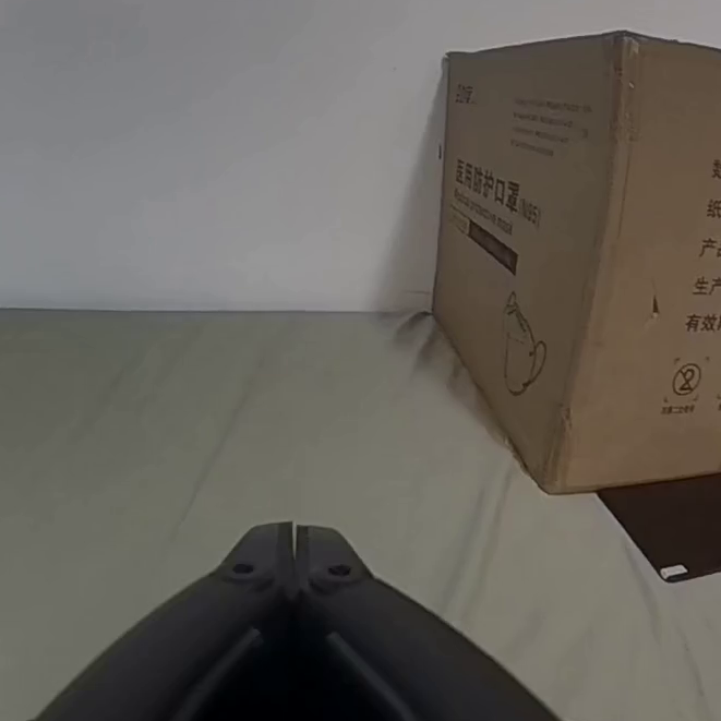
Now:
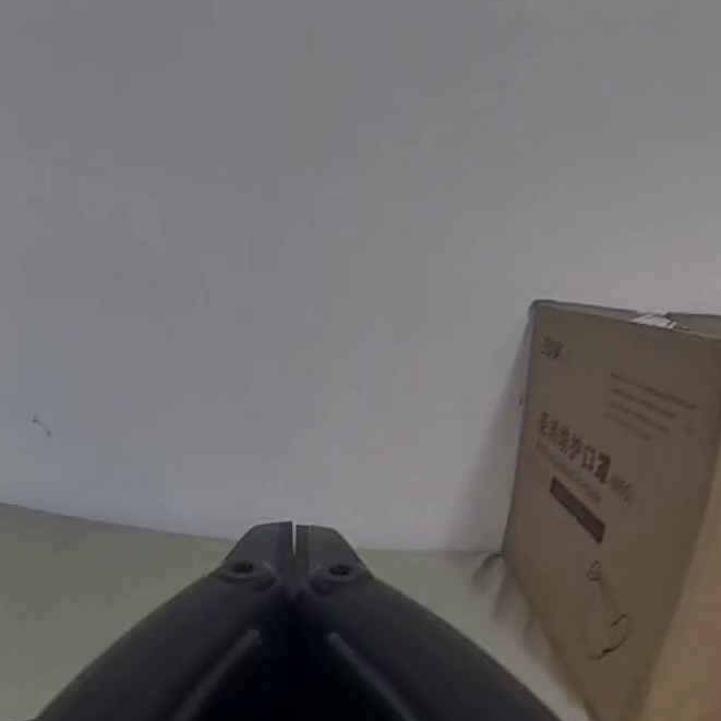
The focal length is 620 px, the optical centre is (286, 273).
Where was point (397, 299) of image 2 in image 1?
[305, 55]
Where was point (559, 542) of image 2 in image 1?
[478, 284]
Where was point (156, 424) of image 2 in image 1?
[75, 204]
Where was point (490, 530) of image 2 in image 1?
[417, 289]
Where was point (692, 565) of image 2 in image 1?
[598, 273]
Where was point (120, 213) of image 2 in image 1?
out of view
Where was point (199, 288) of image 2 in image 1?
[105, 61]
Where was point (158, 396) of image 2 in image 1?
[75, 174]
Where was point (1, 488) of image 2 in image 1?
out of view
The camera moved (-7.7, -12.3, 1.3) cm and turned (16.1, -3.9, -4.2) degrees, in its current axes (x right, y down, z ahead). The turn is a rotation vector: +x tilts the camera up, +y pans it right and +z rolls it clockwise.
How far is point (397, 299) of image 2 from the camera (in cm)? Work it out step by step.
Same point in image 1: (305, 55)
Lens distortion: too large to triangulate
Depth by eye ≈ 112.5 cm
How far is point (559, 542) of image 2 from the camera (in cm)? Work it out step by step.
Same point in image 1: (478, 284)
Lens distortion: too large to triangulate
Depth by eye ≈ 84.3 cm
